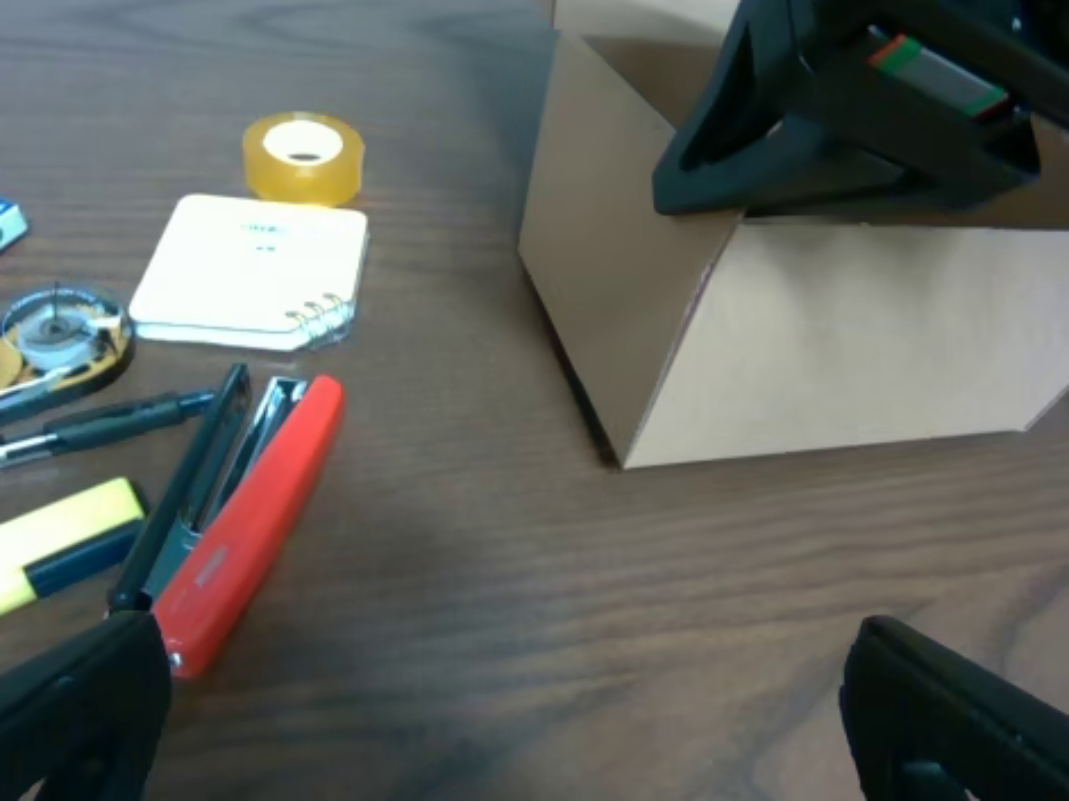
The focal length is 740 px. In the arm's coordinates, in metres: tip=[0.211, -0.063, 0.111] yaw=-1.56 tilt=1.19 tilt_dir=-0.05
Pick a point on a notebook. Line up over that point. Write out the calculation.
Notebook: pixel (250, 280)
Spot straight below the gripper: below the image
Offset right in the image ≈ -0.082 m
Offset up in the image ≈ 0.186 m
Image right, in the arm's axes = (cos(yaw), sin(yaw)) = (cos(-1.56), sin(-1.56)) = (0.011, -1.000)
Image up, in the arm's axes = (-sin(yaw), cos(yaw)) = (1.000, 0.011)
Move = offset right × image right + offset up × image up = -0.082 × (0.011, -1.000) + 0.186 × (1.000, 0.011) = (0.185, 0.084) m
Target = tip + move = (0.211, -0.063) + (0.185, 0.084) = (0.396, 0.021) m
Distance to move = √(0.185² + 0.084²) = 0.203 m
Already lined up (within 0.02 m)? 0.203 ≥ 0.02, so no
